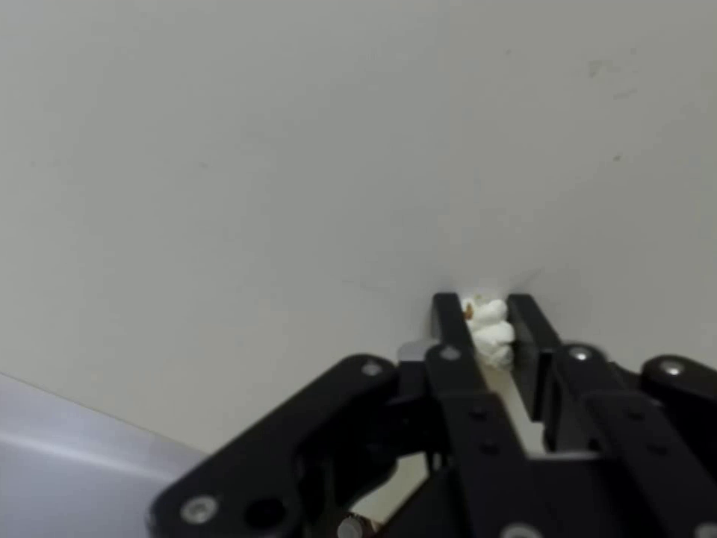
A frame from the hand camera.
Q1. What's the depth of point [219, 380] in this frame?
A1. Its depth is about 18.5 cm.

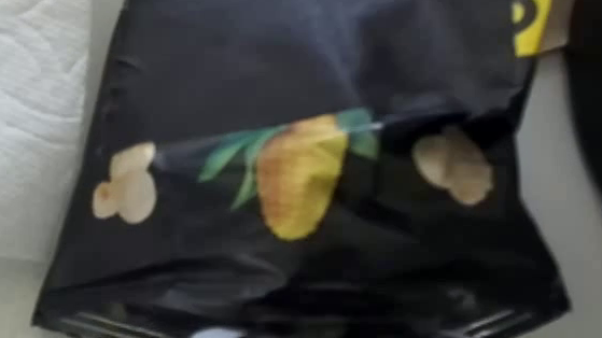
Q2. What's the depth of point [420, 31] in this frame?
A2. Its depth is about 13.4 cm.

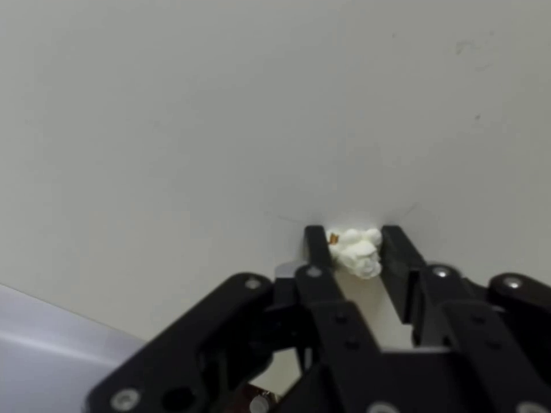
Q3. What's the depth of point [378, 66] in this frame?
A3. Its depth is about 14.2 cm.

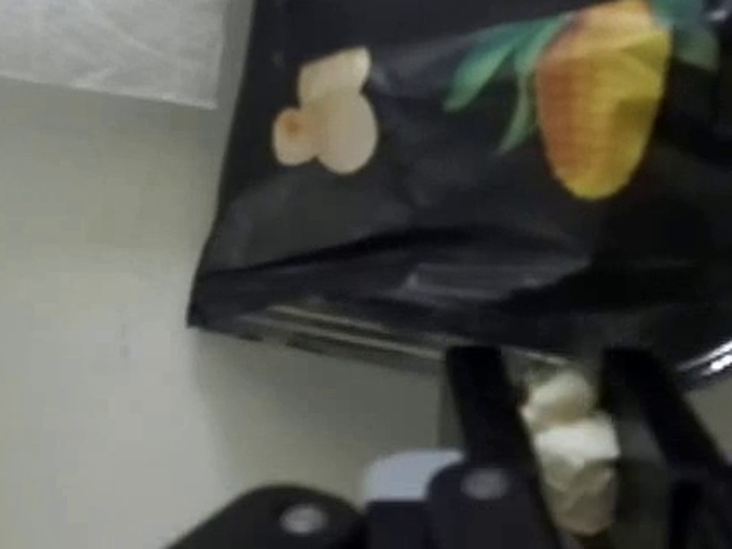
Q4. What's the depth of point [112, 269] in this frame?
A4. Its depth is about 18.7 cm.

